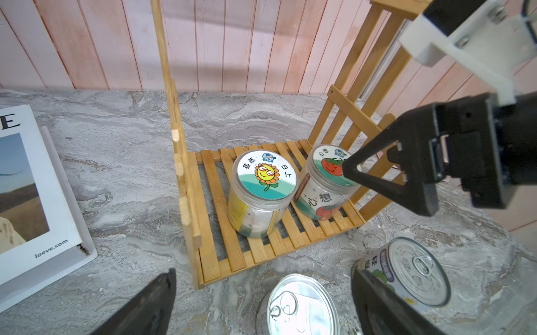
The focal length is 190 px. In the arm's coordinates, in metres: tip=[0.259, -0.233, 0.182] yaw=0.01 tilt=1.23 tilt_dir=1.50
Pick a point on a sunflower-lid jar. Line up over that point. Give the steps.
Sunflower-lid jar: pixel (263, 177)
Going straight down, the gripper lands at: (232, 322)
Gap right in the picture ≈ 0.014 m
Gap up in the picture ≈ 0.118 m
Picture right, in the arm's axes = (cos(yaw), sin(yaw)) = (cos(0.01), sin(0.01)) = (1.000, 0.010)
Picture up, in the arm's axes = (-sin(yaw), cos(yaw)) = (-0.010, 1.000)
Move = gap right × picture right + gap up × picture up = 0.014 × (1.000, 0.010) + 0.118 × (-0.010, 1.000) = (0.013, 0.118) m
New position = tip + move = (0.259, -0.233) + (0.013, 0.118) = (0.272, -0.115) m
Length of the move = √(0.013² + 0.118²) = 0.119 m
Lined up before the move (within 0.02 m)? 0.119 ≥ 0.02, so no
